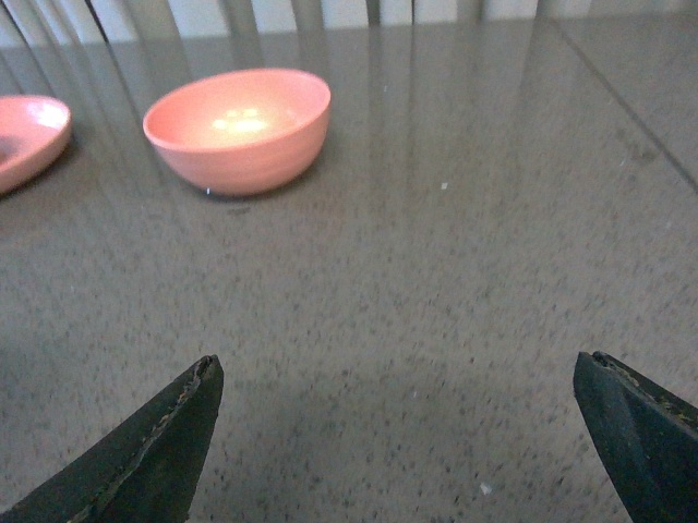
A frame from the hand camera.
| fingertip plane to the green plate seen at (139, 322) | no green plate in view |
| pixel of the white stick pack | not found |
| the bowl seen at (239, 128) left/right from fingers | left 10.4cm |
